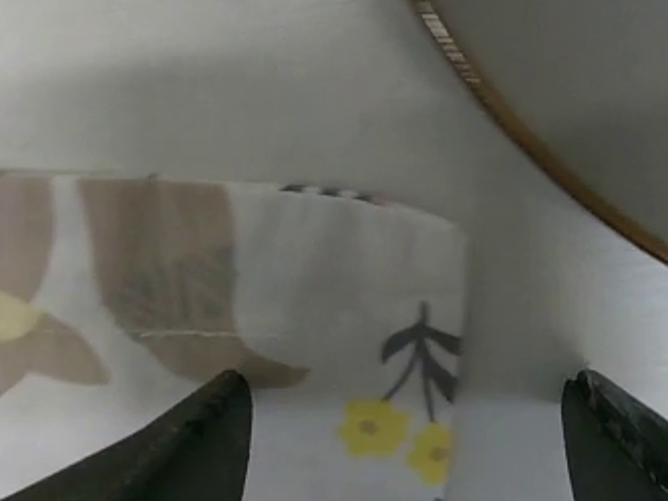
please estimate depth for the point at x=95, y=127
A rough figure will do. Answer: about 13 centimeters
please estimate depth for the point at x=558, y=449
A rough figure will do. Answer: about 15 centimeters
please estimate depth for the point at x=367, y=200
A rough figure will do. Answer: about 13 centimeters
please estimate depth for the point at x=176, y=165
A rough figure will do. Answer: about 13 centimeters
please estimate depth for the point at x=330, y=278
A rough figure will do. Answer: about 14 centimeters
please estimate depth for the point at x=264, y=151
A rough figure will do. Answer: about 13 centimeters
